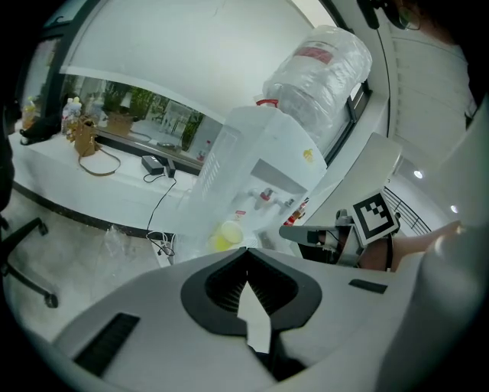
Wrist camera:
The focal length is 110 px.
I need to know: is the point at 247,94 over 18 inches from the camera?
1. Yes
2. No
1
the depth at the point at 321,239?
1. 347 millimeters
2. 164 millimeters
2
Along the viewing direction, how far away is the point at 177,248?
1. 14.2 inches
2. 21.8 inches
2
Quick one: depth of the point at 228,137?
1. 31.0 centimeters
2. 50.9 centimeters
1
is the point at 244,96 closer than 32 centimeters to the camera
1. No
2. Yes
1
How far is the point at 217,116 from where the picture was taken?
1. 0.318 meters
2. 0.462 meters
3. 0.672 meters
3
